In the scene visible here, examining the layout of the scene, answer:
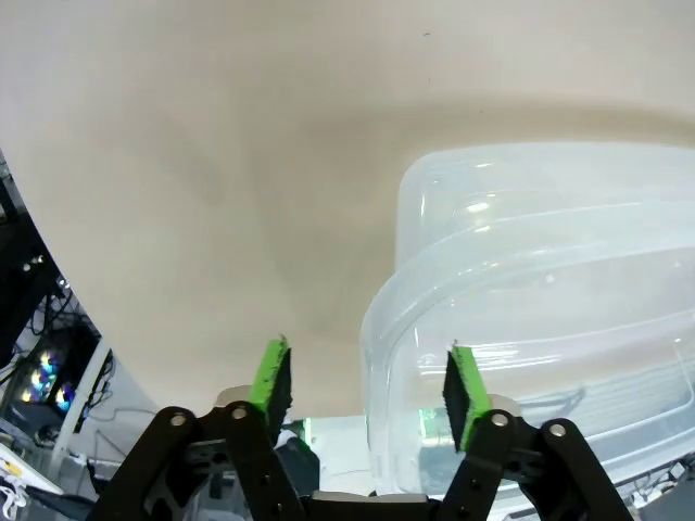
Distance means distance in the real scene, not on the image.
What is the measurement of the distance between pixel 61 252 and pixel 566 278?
1.016 ft

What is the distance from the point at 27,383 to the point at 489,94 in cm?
204.6

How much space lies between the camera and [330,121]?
0.158 meters

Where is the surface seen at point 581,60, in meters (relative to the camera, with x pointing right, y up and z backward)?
(0.103, 0.090, -0.134)

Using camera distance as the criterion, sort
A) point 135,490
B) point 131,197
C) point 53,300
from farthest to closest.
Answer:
point 53,300 > point 131,197 > point 135,490

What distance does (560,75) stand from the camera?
140 millimetres

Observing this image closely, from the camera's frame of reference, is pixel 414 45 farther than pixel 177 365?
No

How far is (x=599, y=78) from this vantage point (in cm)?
13.8

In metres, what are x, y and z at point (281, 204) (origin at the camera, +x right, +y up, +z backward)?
(-0.031, 0.029, -0.183)

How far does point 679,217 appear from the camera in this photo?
0.594 ft

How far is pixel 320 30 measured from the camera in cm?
13.4

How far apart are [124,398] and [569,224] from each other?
2.324m

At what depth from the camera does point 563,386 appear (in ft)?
0.888

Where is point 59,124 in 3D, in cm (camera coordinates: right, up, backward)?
(-14.4, 7.1, -15.0)

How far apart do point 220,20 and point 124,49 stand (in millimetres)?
46

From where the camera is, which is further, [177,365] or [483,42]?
[177,365]

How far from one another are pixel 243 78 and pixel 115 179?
0.282 feet

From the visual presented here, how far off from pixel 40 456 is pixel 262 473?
1.489 m

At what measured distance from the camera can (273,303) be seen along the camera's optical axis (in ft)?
0.734

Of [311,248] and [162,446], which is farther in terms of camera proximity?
[311,248]

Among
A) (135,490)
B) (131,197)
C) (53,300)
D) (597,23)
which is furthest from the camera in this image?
(53,300)

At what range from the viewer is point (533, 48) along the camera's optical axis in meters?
0.134

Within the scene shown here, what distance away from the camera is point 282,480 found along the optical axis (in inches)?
3.09
